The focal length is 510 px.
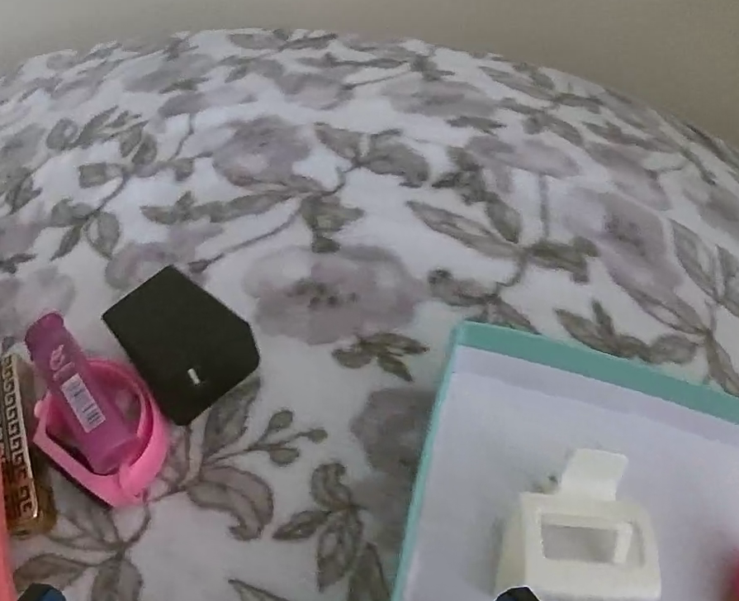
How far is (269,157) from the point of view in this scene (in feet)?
0.931

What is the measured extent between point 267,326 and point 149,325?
52 mm

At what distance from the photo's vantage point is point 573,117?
34.0 centimetres

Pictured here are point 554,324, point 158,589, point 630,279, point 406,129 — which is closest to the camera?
point 158,589

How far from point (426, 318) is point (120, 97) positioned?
0.305 meters

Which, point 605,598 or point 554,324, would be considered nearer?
point 605,598

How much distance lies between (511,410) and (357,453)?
0.207 feet

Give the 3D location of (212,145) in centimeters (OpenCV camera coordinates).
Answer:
(-9.0, -9.9, 29.4)

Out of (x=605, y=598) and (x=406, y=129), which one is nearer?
(x=605, y=598)

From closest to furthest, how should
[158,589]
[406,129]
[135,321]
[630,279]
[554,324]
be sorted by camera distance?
[158,589] → [135,321] → [554,324] → [630,279] → [406,129]

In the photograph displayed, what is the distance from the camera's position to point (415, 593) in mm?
148

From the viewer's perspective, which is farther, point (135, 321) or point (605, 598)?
point (135, 321)

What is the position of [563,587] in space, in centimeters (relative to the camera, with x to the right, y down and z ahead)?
(6.1, 7.7, 12.3)

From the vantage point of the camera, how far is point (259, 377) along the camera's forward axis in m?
0.198

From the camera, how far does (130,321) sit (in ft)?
0.597

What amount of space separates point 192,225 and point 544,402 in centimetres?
18.7

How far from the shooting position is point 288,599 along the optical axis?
14.6 cm

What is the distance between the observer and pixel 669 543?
160 millimetres

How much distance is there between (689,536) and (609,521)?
0.059 meters

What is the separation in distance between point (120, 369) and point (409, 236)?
0.477ft

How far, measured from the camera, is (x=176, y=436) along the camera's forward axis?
18.0cm

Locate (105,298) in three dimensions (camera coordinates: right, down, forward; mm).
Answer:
(-125, -6, 222)

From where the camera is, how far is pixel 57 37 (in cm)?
45.1
